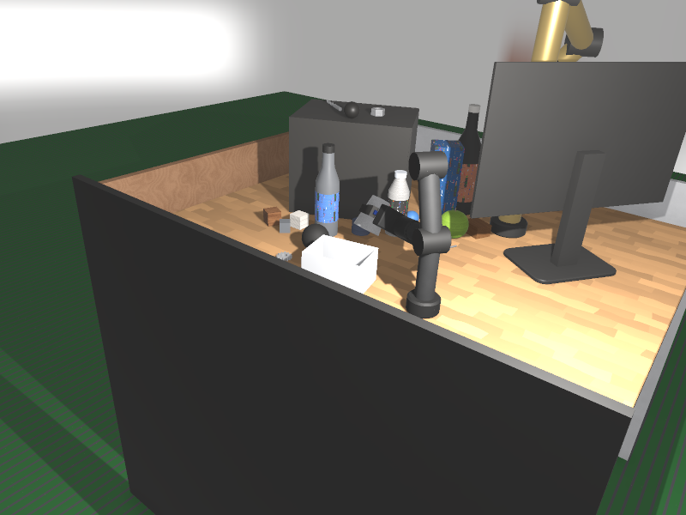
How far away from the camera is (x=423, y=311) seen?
1.093m

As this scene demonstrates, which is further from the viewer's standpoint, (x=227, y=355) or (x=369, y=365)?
(x=227, y=355)

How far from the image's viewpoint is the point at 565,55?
1.509 m

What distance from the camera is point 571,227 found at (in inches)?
49.82

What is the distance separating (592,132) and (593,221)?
46.6cm

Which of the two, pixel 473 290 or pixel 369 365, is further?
pixel 473 290

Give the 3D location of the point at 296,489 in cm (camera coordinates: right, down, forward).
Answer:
(-9.5, 47.2, 113.8)

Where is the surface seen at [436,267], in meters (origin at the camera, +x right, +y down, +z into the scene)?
(0.180, 0.019, 1.072)

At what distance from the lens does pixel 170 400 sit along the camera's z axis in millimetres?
1350

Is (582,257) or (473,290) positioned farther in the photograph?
(582,257)

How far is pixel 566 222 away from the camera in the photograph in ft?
4.139

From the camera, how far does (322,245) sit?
1255mm

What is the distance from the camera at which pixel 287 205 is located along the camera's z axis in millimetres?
1598

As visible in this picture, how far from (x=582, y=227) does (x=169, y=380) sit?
3.350 ft

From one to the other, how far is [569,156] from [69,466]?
1749 millimetres

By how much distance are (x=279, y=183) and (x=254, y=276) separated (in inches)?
32.40

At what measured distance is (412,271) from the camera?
1.277 meters
